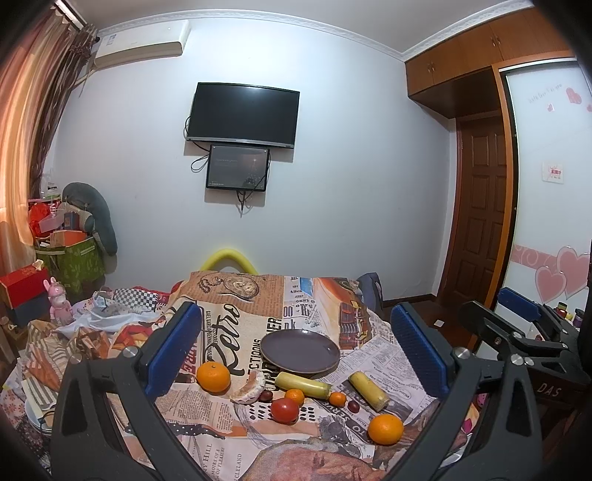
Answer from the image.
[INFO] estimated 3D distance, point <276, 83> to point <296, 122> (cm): 37
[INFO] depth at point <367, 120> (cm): 161
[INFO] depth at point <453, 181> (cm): 190
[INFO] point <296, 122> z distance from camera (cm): 142
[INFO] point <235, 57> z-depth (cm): 125
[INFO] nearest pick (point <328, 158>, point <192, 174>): point <192, 174>
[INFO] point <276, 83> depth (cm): 138
